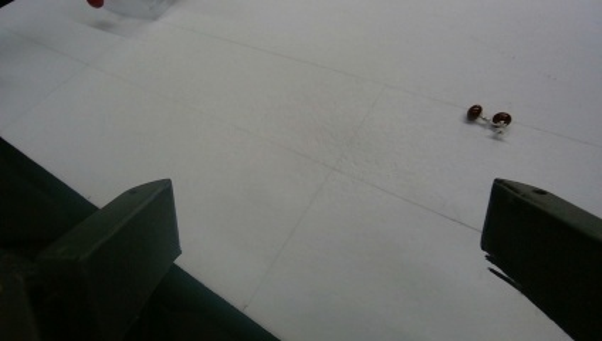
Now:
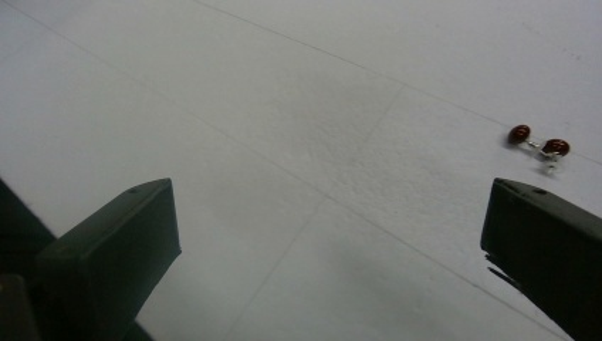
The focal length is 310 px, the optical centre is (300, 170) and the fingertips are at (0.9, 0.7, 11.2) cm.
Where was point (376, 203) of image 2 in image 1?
[373, 171]
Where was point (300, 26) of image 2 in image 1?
[299, 49]
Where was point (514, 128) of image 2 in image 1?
[470, 108]
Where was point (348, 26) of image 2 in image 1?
[337, 46]
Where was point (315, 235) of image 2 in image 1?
[327, 197]
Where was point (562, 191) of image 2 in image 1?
[511, 150]
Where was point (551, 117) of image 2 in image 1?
[497, 99]
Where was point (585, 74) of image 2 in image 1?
[519, 68]
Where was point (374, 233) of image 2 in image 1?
[373, 191]
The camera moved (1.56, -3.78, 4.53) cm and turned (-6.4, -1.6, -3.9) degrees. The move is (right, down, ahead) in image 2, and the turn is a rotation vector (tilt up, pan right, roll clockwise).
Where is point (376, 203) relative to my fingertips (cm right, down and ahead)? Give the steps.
Match in image 1: (373, 171)
Lens distortion: small
With the camera's turn undone = (373, 171) rotated by (6.4, 1.6, 3.9) degrees = (384, 141)
Parallax in y = 141 - 203 = -62 px
Pixels from centre = 141 - 170 = -29 px
Depth = (focal length * move down - pixels from centre * move ahead) / parallax = (310 * (-3.78) - (-29) * 4.53) / (-62) = (-1171.8 - (-131.37)) / (-62) = -1040.43 / (-62) = 16.8 cm
Right of the camera = (x - centre x) * depth / focal length = (376 - 300) * 16.8 / 310 = 4.1 cm
Down from the camera = (y - centre y) * depth / focal length = (203 - 170) * 16.8 / 310 = 1.8 cm
From the fingertips = (right, down, depth) - fingertips = (4.1, 1.8, 16.8) - (0.9, 0.7, 11.2) = (3.2, 1.1, 5.6) cm
Would the fingertips close on that exact spot? no
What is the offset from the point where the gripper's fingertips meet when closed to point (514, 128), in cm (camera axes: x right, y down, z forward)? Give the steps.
Match in image 1: (470, 108)
Lens distortion: small
With the camera's turn undone = (470, 108) rotated by (6.4, 1.6, 3.9) degrees = (492, 82)
Parallax in y = 82 - 128 = -46 px
Pixels from centre = 82 - 170 = -88 px
Depth = (focal length * move down - pixels from centre * move ahead) / parallax = (310 * (-3.78) - (-88) * 4.53) / (-46) = (-1171.8 - (-398.64)) / (-46) = -773.16 / (-46) = 16.8 cm
Right of the camera: about 11.8 cm
Down from the camera: about -2.3 cm
From the fingertips = (right, down, depth) - fingertips = (11.8, -2.3, 16.8) - (0.9, 0.7, 11.2) = (10.9, -3.0, 5.6) cm
Would the fingertips close on that exact spot? no
